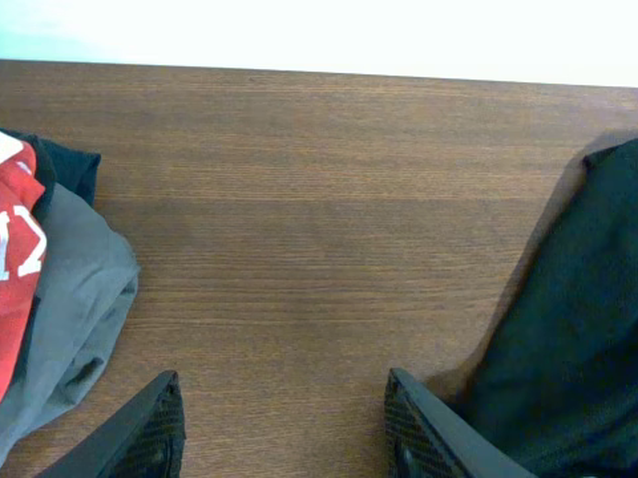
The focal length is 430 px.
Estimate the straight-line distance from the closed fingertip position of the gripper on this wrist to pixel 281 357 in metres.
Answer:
0.21

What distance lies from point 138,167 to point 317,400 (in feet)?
0.75

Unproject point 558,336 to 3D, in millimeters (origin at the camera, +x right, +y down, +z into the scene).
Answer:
(182, 75, 342)

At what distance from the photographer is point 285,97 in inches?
16.04

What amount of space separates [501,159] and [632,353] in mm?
194

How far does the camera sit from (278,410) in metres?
0.29

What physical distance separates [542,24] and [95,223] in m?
0.43

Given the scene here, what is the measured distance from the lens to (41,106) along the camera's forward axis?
0.35 m

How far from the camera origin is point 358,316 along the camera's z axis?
0.33m

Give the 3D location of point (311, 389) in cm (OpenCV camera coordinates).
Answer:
(-0.6, 10.4, 29.7)

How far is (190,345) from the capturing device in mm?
292

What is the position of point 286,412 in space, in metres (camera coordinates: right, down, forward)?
(-0.022, 0.116, 0.287)

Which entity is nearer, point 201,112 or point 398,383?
point 398,383

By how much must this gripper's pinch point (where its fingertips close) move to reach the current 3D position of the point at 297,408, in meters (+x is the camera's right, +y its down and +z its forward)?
(-0.007, 0.080, 0.195)

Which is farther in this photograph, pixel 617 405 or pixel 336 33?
pixel 336 33

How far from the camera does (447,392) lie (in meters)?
0.32

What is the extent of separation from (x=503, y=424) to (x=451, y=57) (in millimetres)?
336

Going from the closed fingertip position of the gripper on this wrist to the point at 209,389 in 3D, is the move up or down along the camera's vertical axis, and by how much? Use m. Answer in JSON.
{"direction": "down", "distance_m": 0.067}

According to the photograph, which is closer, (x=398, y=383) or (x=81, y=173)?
(x=398, y=383)

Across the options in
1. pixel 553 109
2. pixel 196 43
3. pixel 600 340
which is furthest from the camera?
pixel 553 109

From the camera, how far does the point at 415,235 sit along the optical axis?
36.9 cm

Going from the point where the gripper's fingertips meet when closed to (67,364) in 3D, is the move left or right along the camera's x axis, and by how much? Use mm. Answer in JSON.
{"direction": "left", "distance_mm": 137}

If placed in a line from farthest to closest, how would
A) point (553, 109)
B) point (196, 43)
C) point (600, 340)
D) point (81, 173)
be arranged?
point (553, 109) > point (196, 43) > point (600, 340) > point (81, 173)

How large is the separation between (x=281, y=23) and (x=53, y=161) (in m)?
0.22

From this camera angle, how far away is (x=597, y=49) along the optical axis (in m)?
0.46

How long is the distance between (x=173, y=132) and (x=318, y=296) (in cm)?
19.0

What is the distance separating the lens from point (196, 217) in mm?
336
